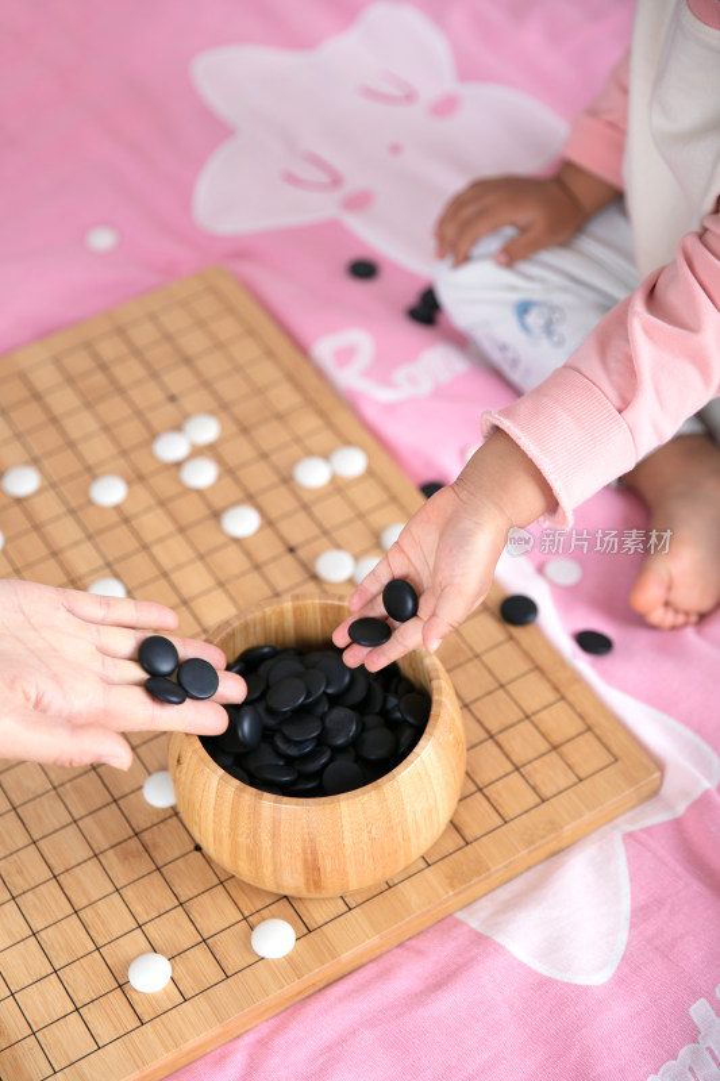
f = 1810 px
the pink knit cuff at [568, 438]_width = 0.057 m
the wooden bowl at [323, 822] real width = 0.129 m
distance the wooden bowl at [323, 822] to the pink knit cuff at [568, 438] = 0.224 m
